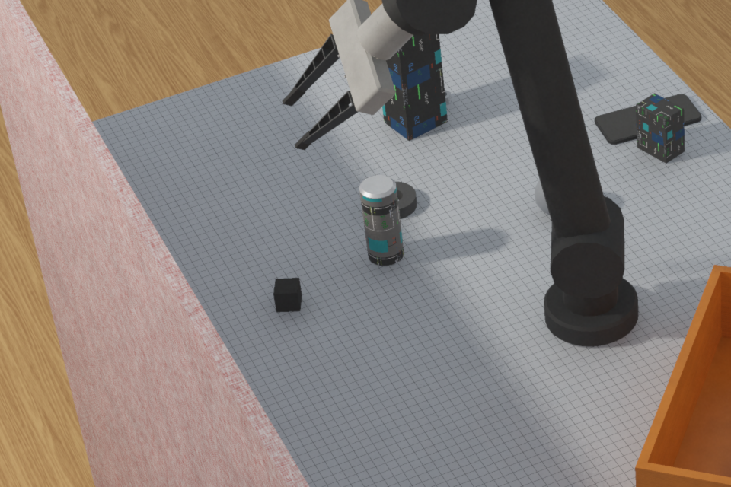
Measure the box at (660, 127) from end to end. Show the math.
True size ≈ 9.7 cm
Edges: (660, 96), (660, 160)
Size in the image = 160 - 96 = 64 px
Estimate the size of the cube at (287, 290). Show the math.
True size ≈ 4.8 cm
Edges: (287, 278), (287, 311)
Size in the image = 311 - 278 = 33 px
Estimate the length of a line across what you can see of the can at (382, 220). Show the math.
True size ≈ 5.1 cm
Edges: (364, 223), (399, 218)
Size in the image = √((399 - 364)² + (223 - 218)²) = 35 px
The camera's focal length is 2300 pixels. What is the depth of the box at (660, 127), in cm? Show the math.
Depth = focal length × true size / size in the image = 2300 × 9.7 / 64 = 348.6 cm
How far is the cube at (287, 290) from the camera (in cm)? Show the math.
Depth = focal length × true size / size in the image = 2300 × 4.8 / 33 = 334.5 cm
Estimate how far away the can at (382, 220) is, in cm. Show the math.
Depth = focal length × true size / size in the image = 2300 × 5.1 / 35 = 335.1 cm
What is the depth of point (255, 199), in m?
3.516
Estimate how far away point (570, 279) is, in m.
3.114
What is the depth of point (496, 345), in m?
3.200
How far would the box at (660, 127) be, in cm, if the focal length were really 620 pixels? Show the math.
Depth = focal length × true size / size in the image = 620 × 9.7 / 64 = 94.0 cm
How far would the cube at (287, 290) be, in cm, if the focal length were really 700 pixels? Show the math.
Depth = focal length × true size / size in the image = 700 × 4.8 / 33 = 101.8 cm
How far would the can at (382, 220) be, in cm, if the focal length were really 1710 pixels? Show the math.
Depth = focal length × true size / size in the image = 1710 × 5.1 / 35 = 249.2 cm
